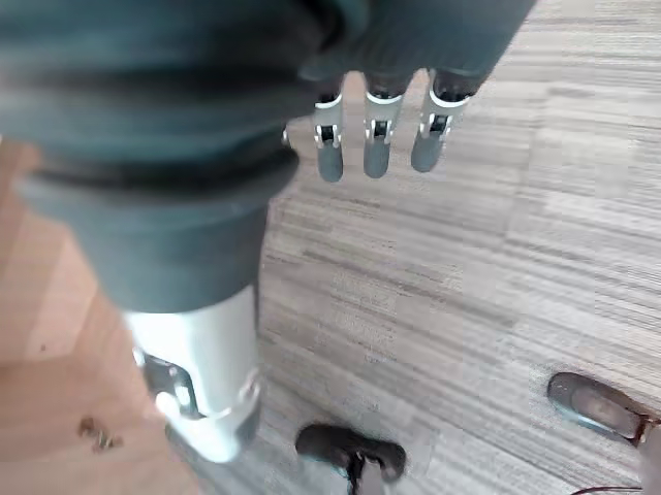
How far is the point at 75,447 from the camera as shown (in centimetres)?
57.6

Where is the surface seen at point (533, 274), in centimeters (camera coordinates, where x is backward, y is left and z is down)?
(-50.4, -33.6, 1.8)

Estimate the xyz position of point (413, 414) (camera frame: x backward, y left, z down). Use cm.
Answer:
(-53.8, -16.2, 24.9)

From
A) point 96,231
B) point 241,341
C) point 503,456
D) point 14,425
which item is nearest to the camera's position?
point 96,231

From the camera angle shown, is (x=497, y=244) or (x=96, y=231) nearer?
(x=96, y=231)

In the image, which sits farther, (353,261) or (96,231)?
(353,261)

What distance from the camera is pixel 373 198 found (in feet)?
2.103

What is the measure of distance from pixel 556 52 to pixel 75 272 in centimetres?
102.0

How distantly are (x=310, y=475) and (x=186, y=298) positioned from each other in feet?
2.078

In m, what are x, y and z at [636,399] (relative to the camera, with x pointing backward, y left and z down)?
(-0.427, -0.427, 0.181)

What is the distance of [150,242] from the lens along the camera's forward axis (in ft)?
0.212

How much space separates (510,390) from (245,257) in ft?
1.799

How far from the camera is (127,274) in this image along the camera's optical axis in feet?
0.232

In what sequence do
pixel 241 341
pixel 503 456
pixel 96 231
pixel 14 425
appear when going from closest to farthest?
pixel 96 231
pixel 241 341
pixel 503 456
pixel 14 425

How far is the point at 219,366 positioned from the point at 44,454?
0.676 m

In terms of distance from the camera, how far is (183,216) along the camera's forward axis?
0.061 meters

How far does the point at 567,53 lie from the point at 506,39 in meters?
0.680

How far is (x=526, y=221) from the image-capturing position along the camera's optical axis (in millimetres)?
521

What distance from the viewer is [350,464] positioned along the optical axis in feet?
1.737

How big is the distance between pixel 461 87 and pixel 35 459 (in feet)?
2.453

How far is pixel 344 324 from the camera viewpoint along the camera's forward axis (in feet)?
2.013

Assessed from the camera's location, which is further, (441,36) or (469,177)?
(469,177)

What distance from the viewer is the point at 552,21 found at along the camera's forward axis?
560mm
